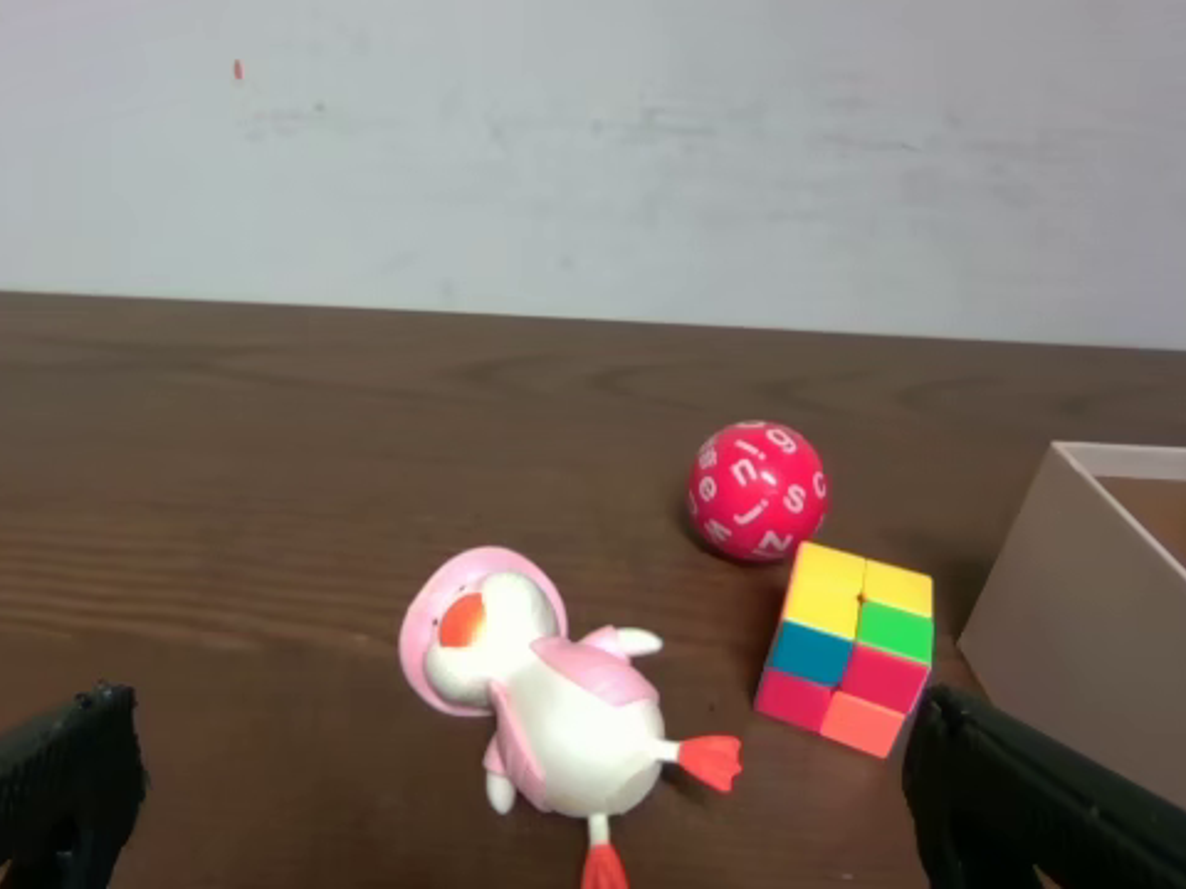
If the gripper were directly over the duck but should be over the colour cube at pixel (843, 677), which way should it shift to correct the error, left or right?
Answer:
right
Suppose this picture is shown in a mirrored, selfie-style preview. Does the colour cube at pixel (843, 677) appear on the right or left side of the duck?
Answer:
left
